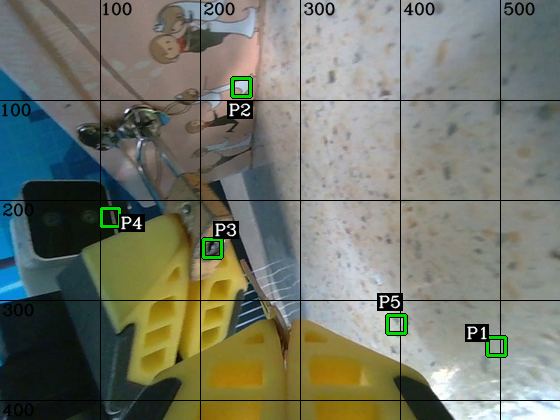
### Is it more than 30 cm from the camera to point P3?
No.

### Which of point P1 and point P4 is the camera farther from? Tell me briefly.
Point P4 lies farther out.

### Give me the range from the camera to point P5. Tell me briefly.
Depth: 10.7 cm.

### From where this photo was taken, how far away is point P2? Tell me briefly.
Its depth is about 15.9 cm.

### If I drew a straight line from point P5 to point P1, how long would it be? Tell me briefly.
About 4.2 cm.

